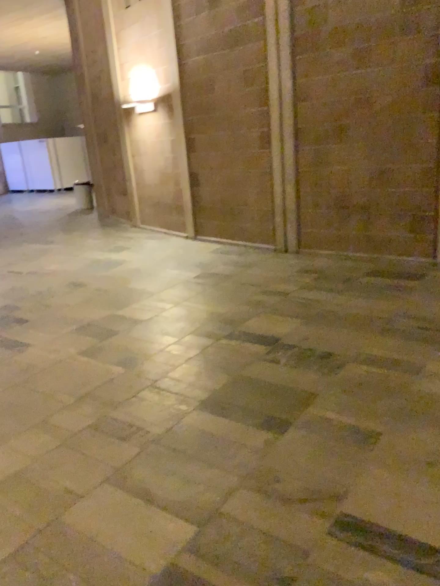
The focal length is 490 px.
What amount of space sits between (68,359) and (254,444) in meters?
1.79

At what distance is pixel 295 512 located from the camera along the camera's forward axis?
6.71ft

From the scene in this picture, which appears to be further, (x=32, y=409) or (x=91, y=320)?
(x=91, y=320)

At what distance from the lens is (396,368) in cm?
313

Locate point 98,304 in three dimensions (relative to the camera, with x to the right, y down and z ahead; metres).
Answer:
(-1.20, 0.18, 4.88)

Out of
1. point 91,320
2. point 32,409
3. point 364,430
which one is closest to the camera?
point 364,430

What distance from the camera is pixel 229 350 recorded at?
363 cm

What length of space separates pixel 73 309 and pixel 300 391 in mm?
2689

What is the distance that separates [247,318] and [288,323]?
0.38m

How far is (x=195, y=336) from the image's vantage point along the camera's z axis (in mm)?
3928

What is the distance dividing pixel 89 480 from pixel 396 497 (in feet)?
4.63

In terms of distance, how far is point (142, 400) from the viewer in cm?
304

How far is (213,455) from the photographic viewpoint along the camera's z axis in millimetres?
2473

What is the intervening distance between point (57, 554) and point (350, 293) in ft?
11.1

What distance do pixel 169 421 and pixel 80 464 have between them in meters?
0.55

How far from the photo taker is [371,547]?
1.85m

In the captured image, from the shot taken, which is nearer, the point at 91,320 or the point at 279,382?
the point at 279,382

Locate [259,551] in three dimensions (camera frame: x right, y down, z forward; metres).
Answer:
(0.15, 1.02, 1.88)

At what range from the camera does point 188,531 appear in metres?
2.01

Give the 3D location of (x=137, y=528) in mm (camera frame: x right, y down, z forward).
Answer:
(-342, 1016, 2047)

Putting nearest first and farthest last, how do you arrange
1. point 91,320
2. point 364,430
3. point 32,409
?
point 364,430, point 32,409, point 91,320

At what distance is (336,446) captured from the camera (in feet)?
8.00
